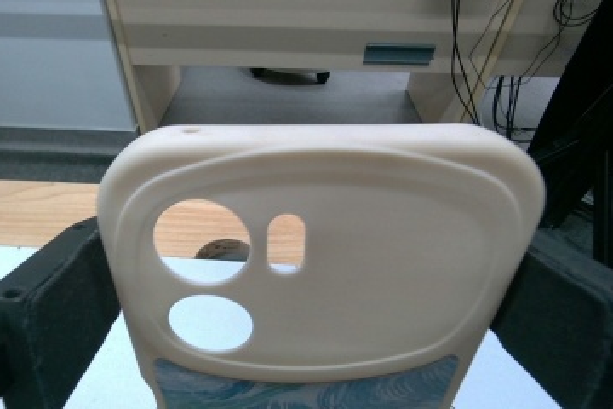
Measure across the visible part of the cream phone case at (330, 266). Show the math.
Actual span ≈ 8.3 cm
Edge pixels: (109, 266), (516, 266)
Apparent span = 516 − 109 = 407 px
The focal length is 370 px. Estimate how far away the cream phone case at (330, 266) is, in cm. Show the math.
Distance = focal length × actual span / apparent span = 370 × 8.3 / 407 = 7.5 cm
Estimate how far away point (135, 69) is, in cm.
131.0
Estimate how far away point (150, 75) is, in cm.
146.4
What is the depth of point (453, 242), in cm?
7.2
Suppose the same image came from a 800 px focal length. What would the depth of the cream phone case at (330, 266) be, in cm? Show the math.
Distance = focal length × actual span / apparent span = 800 × 8.3 / 407 = 16.3 cm
